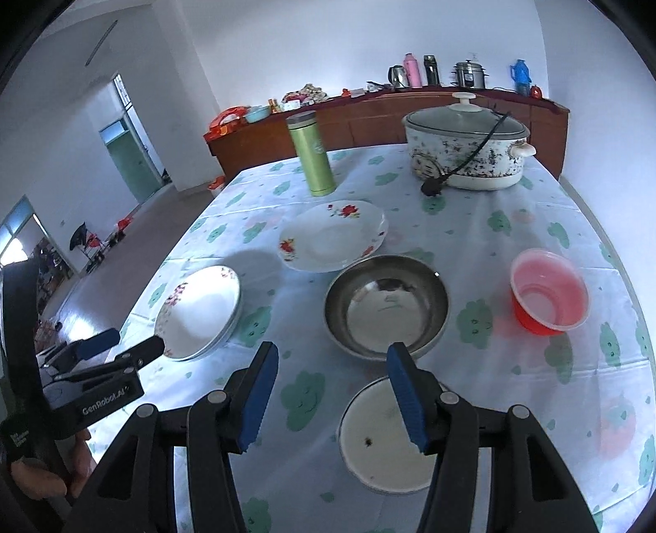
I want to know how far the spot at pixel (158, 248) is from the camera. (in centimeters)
About 265.7 cm
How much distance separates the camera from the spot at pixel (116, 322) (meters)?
About 1.877 m
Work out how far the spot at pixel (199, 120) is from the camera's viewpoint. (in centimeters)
About 267.1 cm
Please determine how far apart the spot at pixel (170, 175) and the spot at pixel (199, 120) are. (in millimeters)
About 1312 mm
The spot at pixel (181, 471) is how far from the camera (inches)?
About 7.9 in
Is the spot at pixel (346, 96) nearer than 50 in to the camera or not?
No
